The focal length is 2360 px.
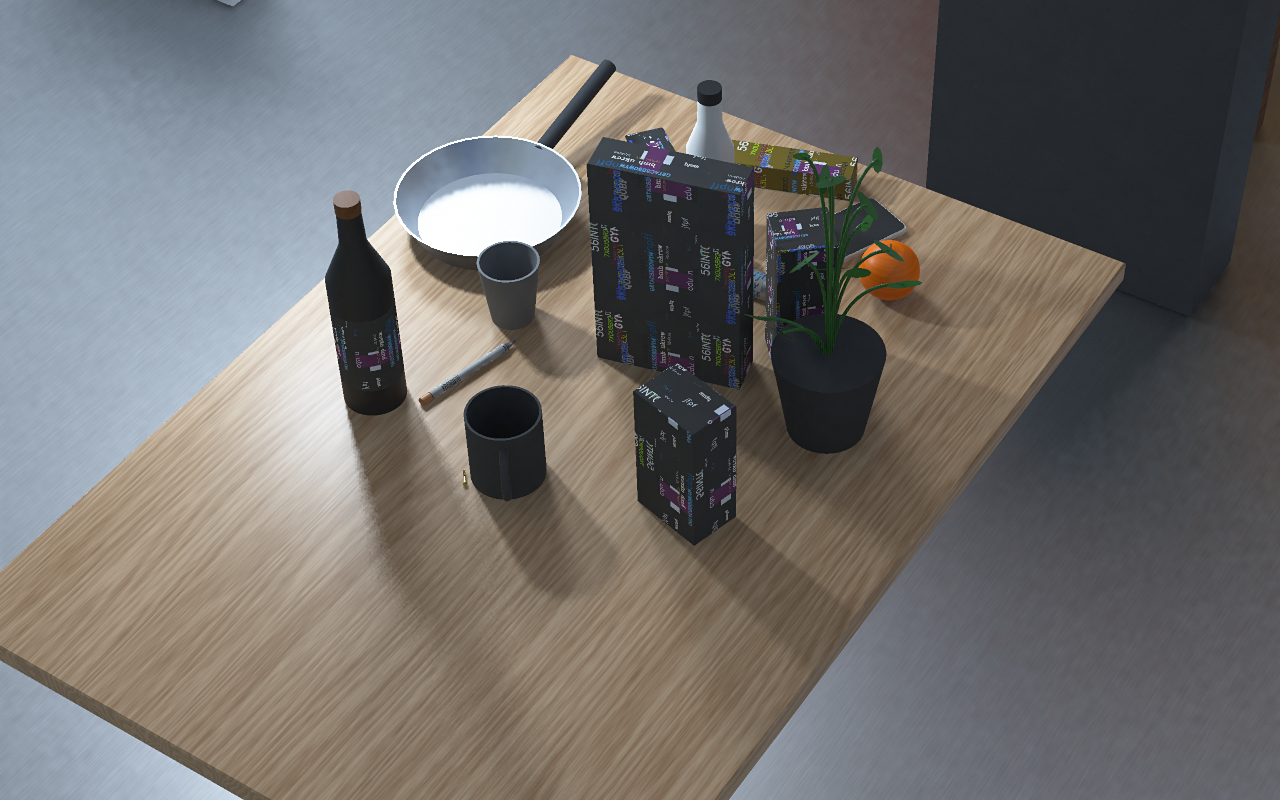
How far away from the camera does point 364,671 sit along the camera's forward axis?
2520 mm

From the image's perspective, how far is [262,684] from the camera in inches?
98.86

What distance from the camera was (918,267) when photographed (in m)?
2.886

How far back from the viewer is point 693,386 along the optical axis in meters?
2.563

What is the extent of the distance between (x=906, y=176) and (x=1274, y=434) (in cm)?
89.5

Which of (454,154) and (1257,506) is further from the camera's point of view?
(1257,506)

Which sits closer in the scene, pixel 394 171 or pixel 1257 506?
pixel 1257 506

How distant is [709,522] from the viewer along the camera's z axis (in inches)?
103.52

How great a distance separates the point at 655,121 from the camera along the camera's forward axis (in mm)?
3181

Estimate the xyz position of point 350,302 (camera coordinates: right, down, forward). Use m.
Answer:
(-0.327, -0.110, 2.669)

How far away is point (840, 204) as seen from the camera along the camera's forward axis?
304.7 centimetres

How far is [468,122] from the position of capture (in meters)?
4.617

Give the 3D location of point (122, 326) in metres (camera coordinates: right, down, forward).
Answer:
(-0.926, -0.131, 4.223)

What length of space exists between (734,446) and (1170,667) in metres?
1.296

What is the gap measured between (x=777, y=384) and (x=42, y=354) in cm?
191.4

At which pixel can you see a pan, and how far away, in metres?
(494, 189), 3.082 metres

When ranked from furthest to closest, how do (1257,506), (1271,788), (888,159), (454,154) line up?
(888,159)
(1257,506)
(1271,788)
(454,154)

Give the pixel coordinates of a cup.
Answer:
(510, 282)

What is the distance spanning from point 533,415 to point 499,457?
7.8 cm
